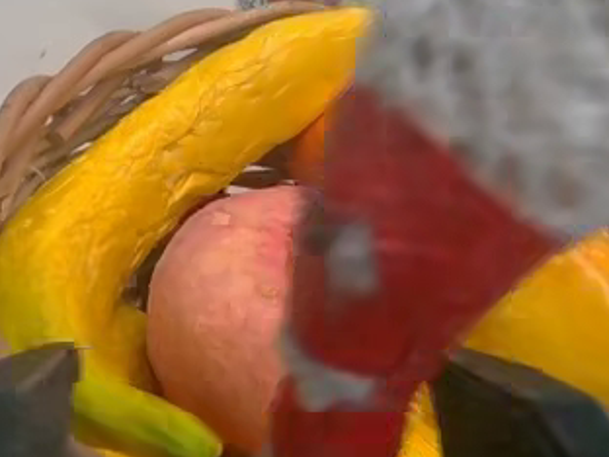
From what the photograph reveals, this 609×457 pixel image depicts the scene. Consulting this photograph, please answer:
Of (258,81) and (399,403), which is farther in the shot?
(258,81)

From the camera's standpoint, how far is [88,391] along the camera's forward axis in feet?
0.445

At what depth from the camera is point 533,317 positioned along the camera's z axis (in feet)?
0.607

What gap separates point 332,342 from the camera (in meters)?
0.068

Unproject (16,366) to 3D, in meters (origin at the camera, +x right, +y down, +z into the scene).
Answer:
(-0.032, 0.015, 0.083)

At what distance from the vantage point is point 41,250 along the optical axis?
0.156 m

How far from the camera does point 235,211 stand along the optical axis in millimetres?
186

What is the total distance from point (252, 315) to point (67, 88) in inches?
2.87

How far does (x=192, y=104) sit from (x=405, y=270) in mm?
137

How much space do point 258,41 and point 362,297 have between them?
15.1 centimetres

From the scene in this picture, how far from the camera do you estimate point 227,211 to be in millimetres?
186

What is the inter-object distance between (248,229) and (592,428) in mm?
113

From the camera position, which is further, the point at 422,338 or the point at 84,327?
the point at 84,327

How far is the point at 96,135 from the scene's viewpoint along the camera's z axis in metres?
0.197

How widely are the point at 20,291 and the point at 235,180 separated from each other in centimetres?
7.8

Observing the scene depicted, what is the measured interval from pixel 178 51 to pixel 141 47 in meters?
0.011

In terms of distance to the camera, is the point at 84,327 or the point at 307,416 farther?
the point at 84,327

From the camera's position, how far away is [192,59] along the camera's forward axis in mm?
210

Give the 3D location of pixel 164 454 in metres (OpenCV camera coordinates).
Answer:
(-0.024, 0.040, 0.131)

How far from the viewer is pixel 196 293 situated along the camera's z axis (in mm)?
166

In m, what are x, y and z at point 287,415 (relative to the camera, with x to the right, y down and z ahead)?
(-0.002, 0.018, 0.074)
